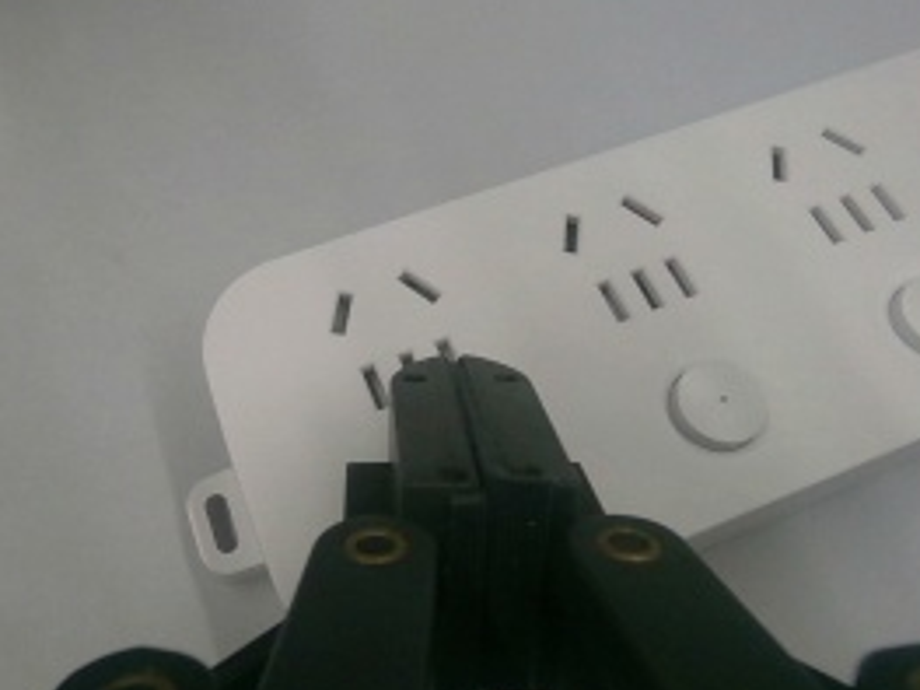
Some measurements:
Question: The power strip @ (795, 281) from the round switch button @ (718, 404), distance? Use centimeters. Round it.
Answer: 3

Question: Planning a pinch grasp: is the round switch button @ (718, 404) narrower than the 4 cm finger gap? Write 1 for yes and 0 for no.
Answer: 1

